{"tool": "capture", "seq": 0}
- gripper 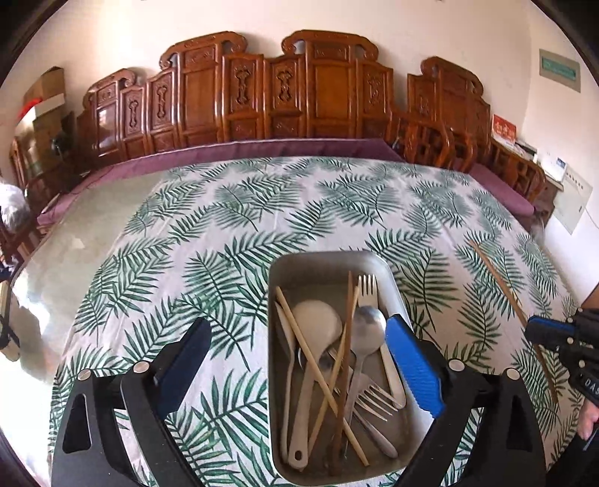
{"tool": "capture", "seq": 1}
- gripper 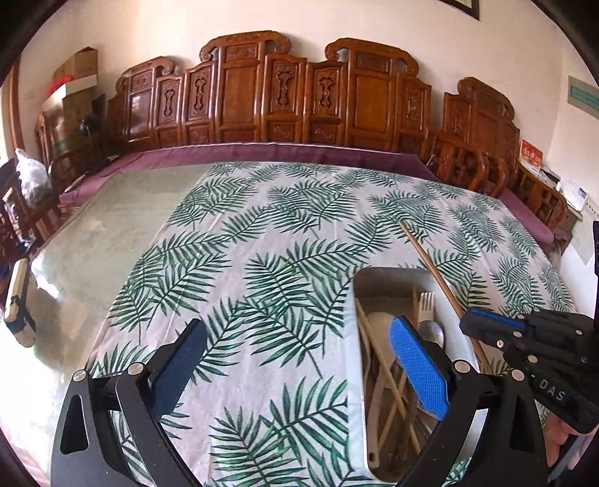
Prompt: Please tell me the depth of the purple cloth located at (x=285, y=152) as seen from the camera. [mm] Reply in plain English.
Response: It's about 965 mm away.

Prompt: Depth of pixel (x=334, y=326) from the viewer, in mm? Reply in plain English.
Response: It's about 245 mm away.

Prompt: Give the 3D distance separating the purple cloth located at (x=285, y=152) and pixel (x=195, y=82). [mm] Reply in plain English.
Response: Best guess: 751 mm.

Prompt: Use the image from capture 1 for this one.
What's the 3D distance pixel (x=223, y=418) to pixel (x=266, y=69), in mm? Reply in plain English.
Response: Best guess: 1357 mm.

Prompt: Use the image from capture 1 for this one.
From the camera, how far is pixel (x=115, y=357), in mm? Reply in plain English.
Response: Approximately 185 mm.

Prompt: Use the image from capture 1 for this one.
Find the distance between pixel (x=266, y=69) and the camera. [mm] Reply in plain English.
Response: Pixel (x=266, y=69) sits about 918 mm away.

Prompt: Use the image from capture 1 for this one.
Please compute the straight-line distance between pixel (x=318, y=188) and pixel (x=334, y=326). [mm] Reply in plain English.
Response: They're about 324 mm apart.

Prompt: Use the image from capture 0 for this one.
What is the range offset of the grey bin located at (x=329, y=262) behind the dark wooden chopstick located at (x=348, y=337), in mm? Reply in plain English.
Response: Around 36 mm, I think.

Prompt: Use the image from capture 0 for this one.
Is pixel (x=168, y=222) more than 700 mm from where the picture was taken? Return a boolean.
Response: False

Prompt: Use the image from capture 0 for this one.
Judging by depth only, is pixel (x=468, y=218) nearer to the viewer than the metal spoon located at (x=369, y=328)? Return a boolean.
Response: False

